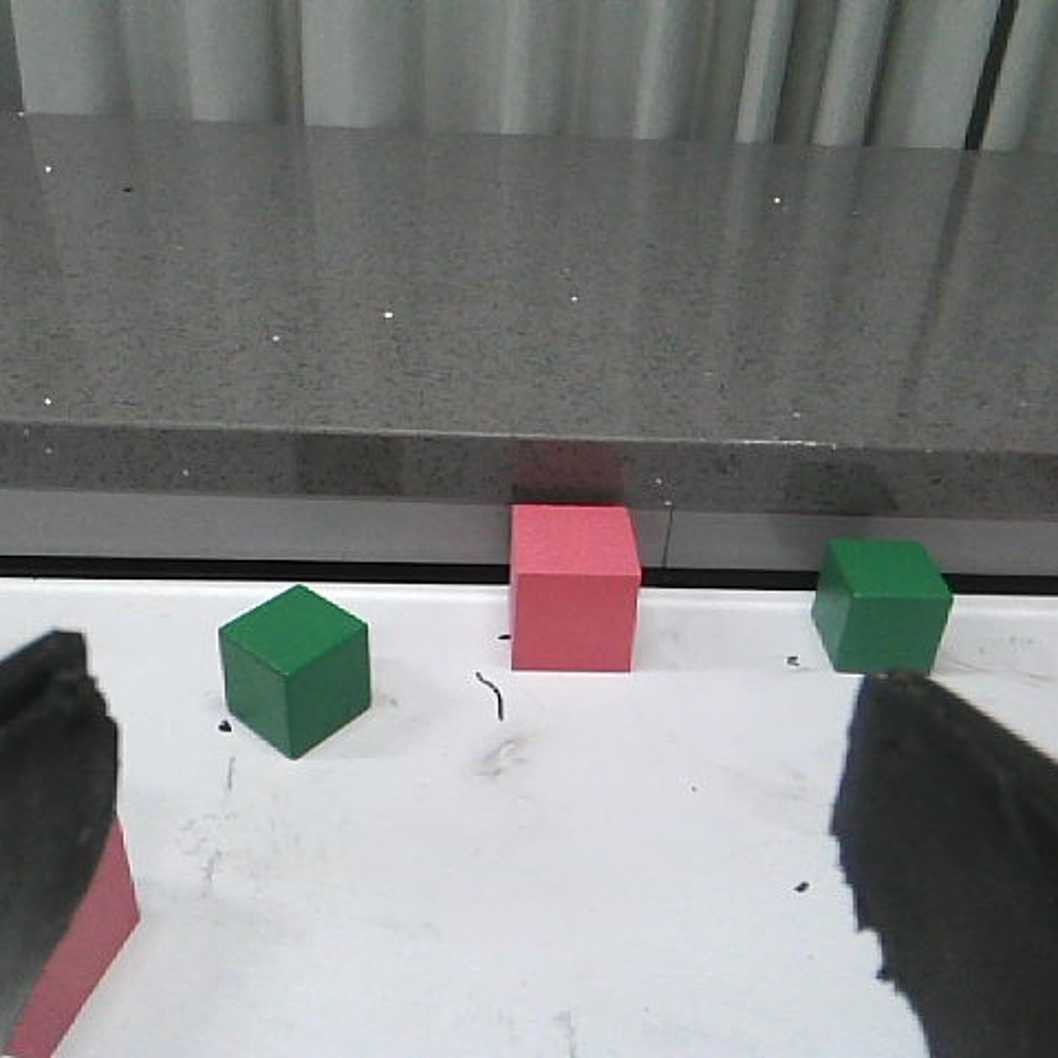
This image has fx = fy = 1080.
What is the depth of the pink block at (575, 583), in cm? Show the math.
Real size: about 8.1 cm
Edge pixels: (573, 668), (577, 505)
Size in pixels = sqrt((577 - 573)^2 + (668 - 505)^2) = 163 px
Depth = focal length * real size / size in pixels = 1080 * 8.1 / 163 = 53.7 cm
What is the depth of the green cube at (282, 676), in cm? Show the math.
Real size: about 7.2 cm
Edge pixels: (233, 711), (362, 622)
Size in pixels = sqrt((362 - 233)^2 + (711 - 622)^2) = 157 px
Depth = focal length * real size / size in pixels = 1080 * 7.2 / 157 = 49.5 cm
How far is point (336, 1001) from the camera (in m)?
0.38
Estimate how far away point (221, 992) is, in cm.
38.0
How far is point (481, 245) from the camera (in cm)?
78.2
